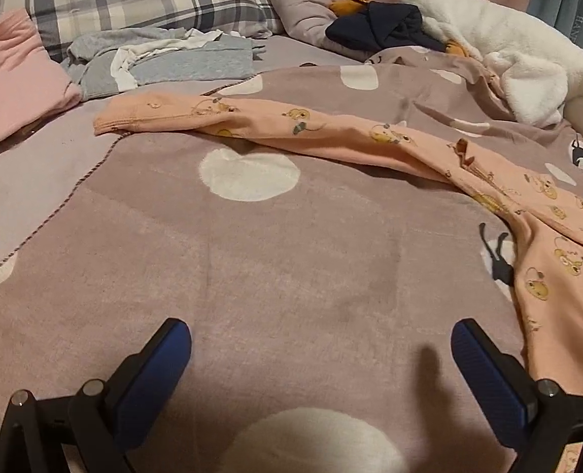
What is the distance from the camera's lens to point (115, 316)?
109 mm

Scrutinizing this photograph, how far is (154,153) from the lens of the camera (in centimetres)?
19.8

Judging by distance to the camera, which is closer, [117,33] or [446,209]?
[446,209]

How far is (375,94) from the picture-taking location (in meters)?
0.374

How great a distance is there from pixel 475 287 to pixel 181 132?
0.231 meters

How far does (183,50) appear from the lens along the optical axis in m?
0.370

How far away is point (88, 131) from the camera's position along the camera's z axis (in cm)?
20.9

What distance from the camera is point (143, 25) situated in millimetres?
350

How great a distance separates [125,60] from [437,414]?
458 mm

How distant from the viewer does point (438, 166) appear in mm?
209

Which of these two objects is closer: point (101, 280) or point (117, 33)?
point (101, 280)

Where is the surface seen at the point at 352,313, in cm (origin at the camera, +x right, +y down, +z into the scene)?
(2.6, 3.3, 12.9)

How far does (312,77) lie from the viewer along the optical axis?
0.371m

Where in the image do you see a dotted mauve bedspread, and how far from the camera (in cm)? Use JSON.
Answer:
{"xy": [273, 266], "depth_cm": 14.2}

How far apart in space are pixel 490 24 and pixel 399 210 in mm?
608

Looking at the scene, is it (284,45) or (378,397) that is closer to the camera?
(378,397)

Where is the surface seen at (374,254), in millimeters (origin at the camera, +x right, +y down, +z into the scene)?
(43, 9, 158)

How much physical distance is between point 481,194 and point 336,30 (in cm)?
54.6
